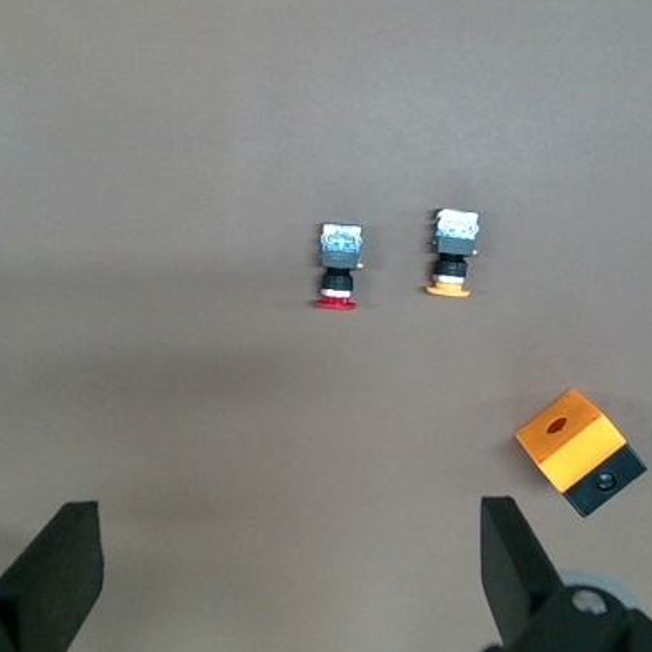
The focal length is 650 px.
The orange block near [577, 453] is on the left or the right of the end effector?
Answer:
right
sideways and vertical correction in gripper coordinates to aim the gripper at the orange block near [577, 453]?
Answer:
22.1 cm to the right, 13.5 cm down
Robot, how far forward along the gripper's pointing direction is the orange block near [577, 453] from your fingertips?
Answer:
36.7 cm
